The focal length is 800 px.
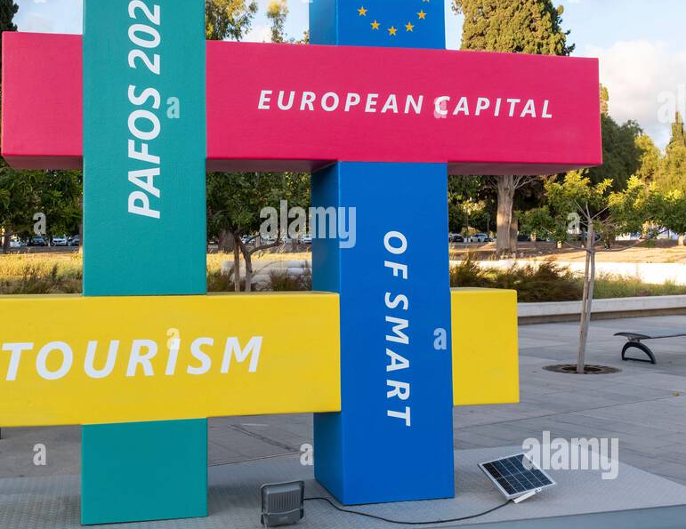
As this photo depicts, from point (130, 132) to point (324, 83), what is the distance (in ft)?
4.54

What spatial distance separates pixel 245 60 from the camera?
18.0 ft

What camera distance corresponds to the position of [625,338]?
18.6m

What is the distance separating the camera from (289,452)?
8511 mm

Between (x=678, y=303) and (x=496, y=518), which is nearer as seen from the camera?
(x=496, y=518)

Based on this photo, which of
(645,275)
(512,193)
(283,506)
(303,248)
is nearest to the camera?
(283,506)

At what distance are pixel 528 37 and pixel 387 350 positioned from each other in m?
35.8

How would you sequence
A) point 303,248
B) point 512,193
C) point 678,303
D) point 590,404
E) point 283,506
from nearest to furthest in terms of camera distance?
point 283,506 < point 590,404 < point 678,303 < point 303,248 < point 512,193

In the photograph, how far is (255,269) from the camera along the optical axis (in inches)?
952

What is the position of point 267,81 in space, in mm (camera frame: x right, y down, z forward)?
(-524, -1266, 5531)

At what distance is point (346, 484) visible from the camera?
18.5 feet

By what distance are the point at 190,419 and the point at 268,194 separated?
457 inches

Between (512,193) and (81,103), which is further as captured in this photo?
(512,193)

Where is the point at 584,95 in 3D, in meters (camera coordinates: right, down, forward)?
(1.84, -1.30, 6.25)

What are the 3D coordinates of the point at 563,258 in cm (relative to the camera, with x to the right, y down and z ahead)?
(1008, -29, 3726)

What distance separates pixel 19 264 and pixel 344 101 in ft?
61.3

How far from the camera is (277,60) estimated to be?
218 inches

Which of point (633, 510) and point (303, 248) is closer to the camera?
point (633, 510)

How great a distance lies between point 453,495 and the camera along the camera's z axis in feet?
19.3

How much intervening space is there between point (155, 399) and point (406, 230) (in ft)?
7.05

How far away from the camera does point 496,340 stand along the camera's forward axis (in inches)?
241

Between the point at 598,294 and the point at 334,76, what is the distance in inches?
824

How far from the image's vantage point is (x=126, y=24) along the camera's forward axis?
5.22 m
